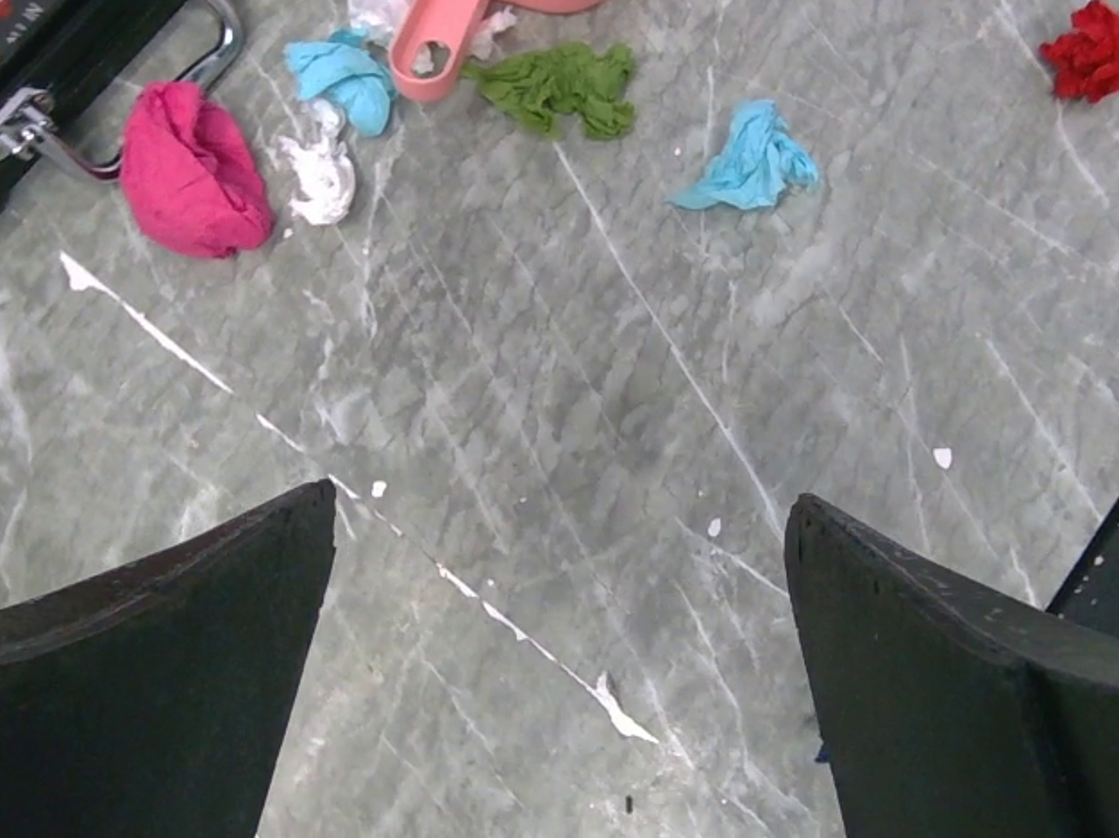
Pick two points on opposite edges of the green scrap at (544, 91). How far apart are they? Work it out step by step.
Real span: about 6.5 cm
Edges: (479, 91), (622, 91)
Apparent span = 622 - 479 = 143 px
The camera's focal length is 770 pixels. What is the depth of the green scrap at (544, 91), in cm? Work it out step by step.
Depth = focal length * real span / apparent span = 770 * 6.5 / 143 = 35.0 cm
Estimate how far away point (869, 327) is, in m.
0.346
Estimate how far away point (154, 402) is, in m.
0.327
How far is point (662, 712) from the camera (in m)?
0.315
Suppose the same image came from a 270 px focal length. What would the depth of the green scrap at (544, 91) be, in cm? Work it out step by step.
Depth = focal length * real span / apparent span = 270 * 6.5 / 143 = 12.3 cm
